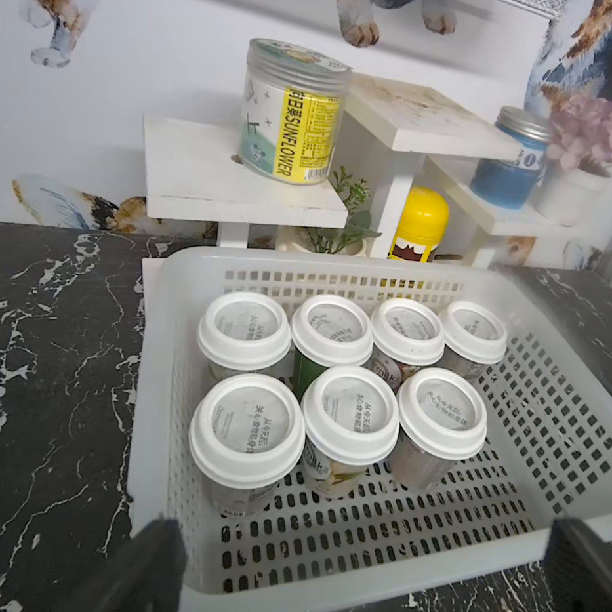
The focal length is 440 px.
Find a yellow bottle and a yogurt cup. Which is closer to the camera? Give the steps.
Yellow bottle: at (424, 218), depth ≈ 49.1 cm
Yogurt cup: at (349, 399), depth ≈ 32.0 cm
Depths: 32.0 < 49.1
Closer to the camera: yogurt cup
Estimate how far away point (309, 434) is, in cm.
29.2
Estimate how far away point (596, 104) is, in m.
0.43
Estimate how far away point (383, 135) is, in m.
0.34
